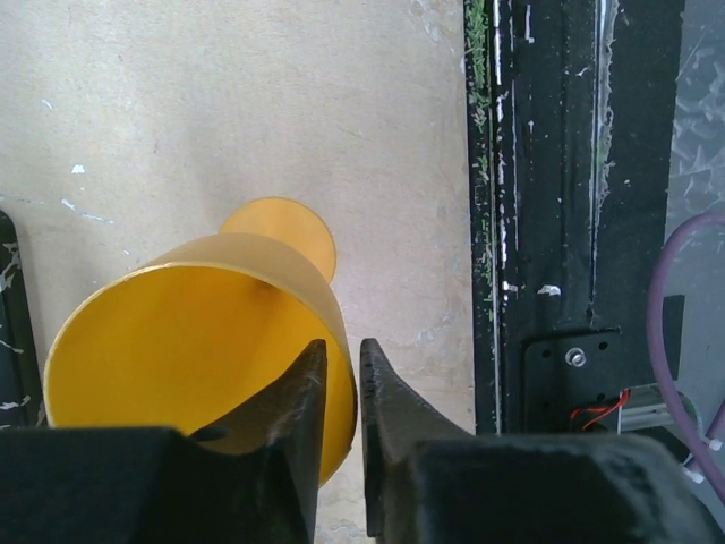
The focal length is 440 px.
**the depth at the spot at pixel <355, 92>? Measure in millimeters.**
256 mm

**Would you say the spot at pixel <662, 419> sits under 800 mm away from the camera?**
yes

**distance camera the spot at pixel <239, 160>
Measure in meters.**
0.261 m

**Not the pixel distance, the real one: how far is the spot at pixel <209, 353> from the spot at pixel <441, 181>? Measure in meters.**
0.170 m

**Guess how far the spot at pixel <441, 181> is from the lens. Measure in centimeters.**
27.4 cm

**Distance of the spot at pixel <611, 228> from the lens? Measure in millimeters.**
284 mm

